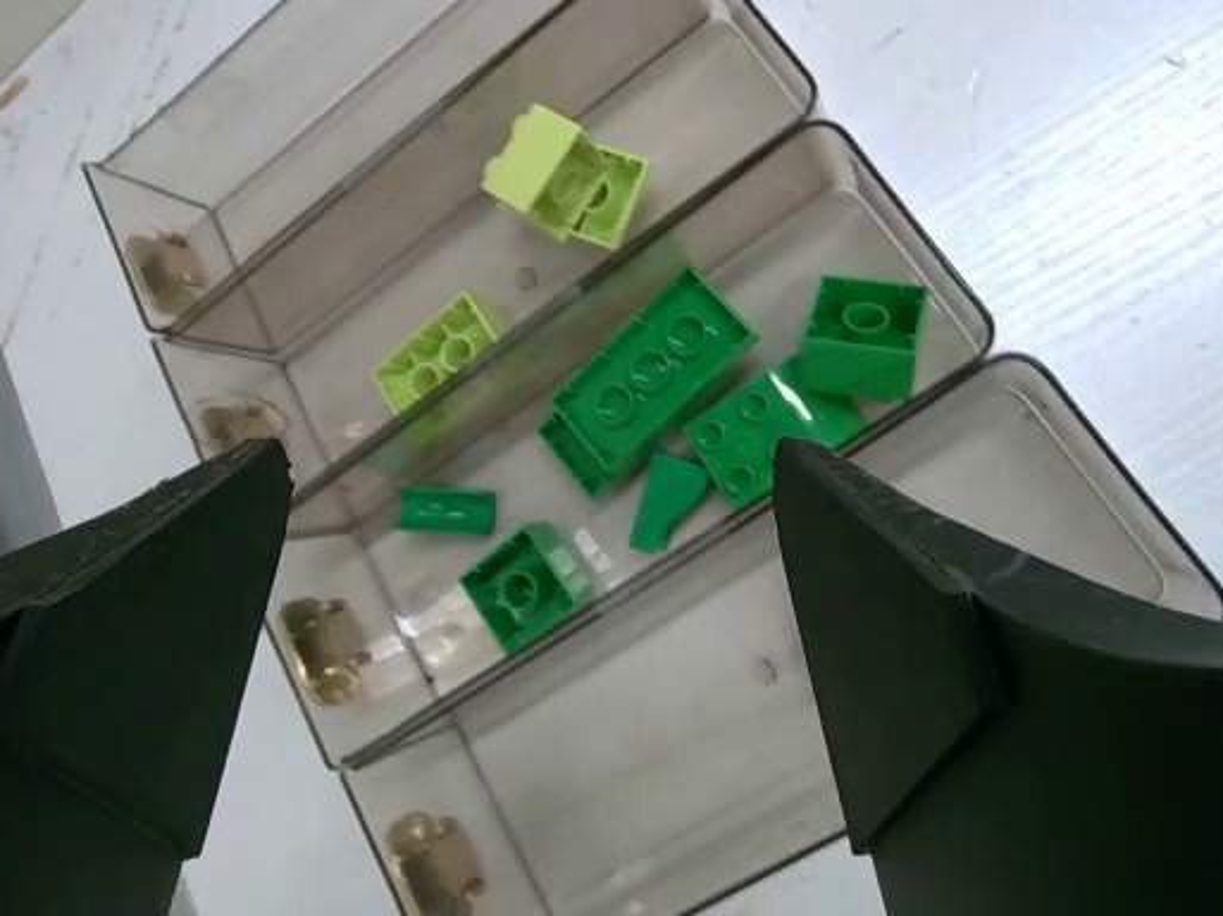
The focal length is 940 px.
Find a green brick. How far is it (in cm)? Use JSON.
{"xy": [864, 332], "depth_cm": 26.7}
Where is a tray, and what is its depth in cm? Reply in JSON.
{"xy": [640, 771], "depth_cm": 30.6}
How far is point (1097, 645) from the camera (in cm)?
6.5
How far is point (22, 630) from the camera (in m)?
0.080
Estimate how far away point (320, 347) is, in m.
0.376
